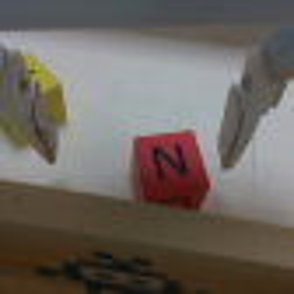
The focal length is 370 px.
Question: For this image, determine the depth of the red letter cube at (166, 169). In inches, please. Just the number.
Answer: 7

